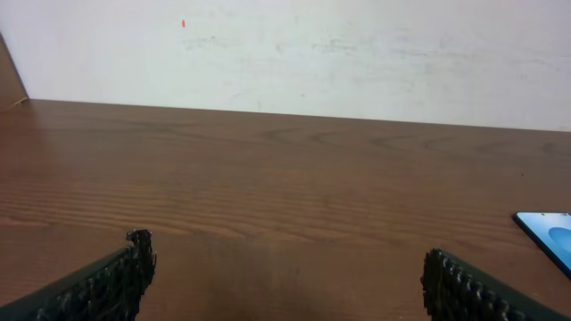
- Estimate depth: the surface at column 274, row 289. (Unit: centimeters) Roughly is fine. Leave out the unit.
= 27
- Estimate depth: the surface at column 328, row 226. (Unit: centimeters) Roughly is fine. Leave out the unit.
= 34
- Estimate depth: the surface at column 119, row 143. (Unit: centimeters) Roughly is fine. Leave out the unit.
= 47
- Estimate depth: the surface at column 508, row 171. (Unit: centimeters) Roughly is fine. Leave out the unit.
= 47
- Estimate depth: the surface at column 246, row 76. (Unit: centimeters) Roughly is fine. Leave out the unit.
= 57
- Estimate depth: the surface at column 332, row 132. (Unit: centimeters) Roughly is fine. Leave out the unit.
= 55
